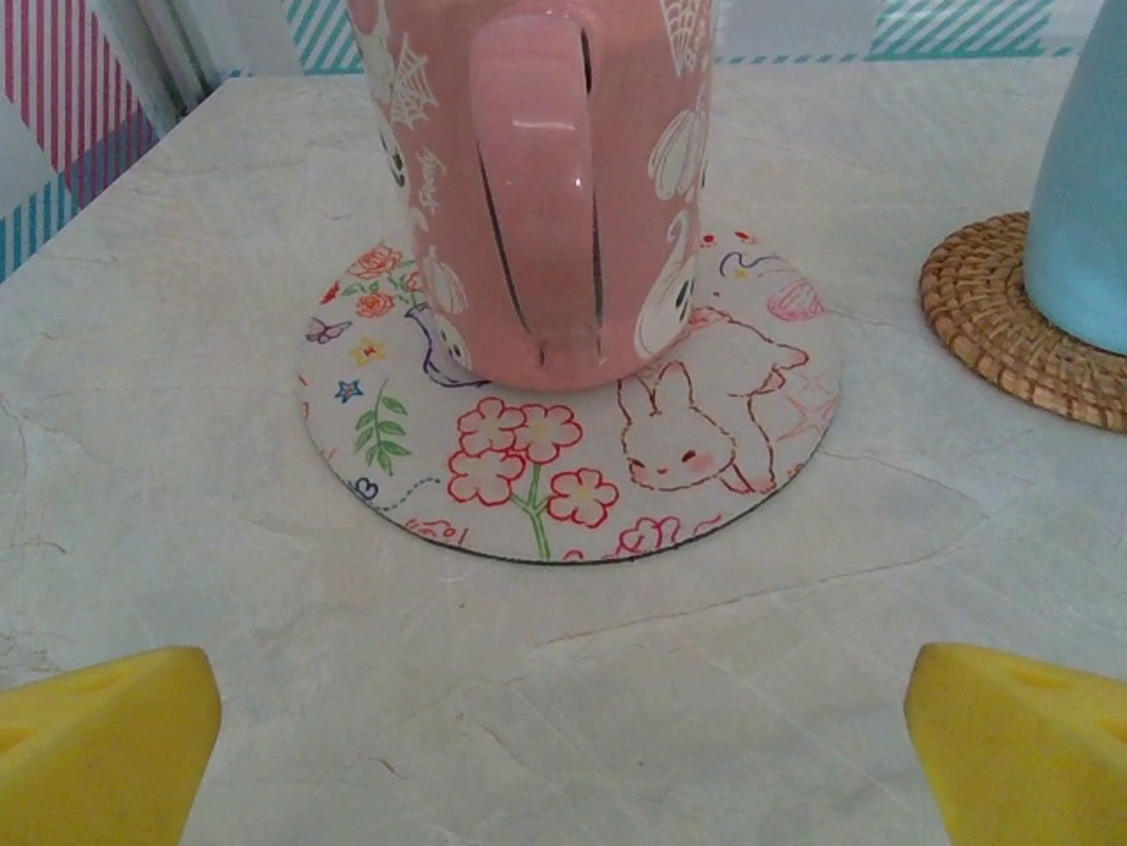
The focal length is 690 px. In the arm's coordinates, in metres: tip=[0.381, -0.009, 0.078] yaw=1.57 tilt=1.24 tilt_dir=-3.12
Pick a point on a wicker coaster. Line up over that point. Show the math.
Wicker coaster: pixel (1022, 326)
Going straight down, the gripper lands at: (574, 819)
Offset right in the picture ≈ 0.142 m
Offset up in the picture ≈ 0.129 m
Picture right, in the arm's axes = (cos(yaw), sin(yaw)) = (cos(1.57), sin(1.57)) = (0.001, 1.000)
Picture up, in the arm's axes = (-sin(yaw), cos(yaw)) = (-1.000, 0.001)
Move = offset right × picture right + offset up × picture up = 0.142 × (0.001, 1.000) + 0.129 × (-1.000, 0.001) = (-0.129, 0.142) m
Target = tip + move = (0.381, -0.009) + (-0.129, 0.142) = (0.252, 0.133) m
Distance to move = √((-0.129)² + 0.142²) = 0.192 m
Lined up before moving (within 0.02 m)? 0.192 ≥ 0.02, so no
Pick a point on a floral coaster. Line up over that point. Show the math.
Floral coaster: pixel (564, 476)
Going straight down, the gripper lands at: (574, 819)
Offset right in the picture ≈ 0.000 m
Offset up in the picture ≈ 0.083 m
Picture right, in the arm's axes = (cos(yaw), sin(yaw)) = (cos(1.57), sin(1.57)) = (0.001, 1.000)
Picture up, in the arm's axes = (-sin(yaw), cos(yaw)) = (-1.000, 0.001)
Move = offset right × picture right + offset up × picture up = 0.000 × (0.001, 1.000) + 0.083 × (-1.000, 0.001) = (-0.083, 0.000) m
Target = tip + move = (0.381, -0.009) + (-0.083, 0.000) = (0.298, -0.009) m
Distance to move = √((-0.083)² + 0.000²) = 0.083 m
Lined up before moving (within 0.02 m)? 0.083 ≥ 0.02, so no
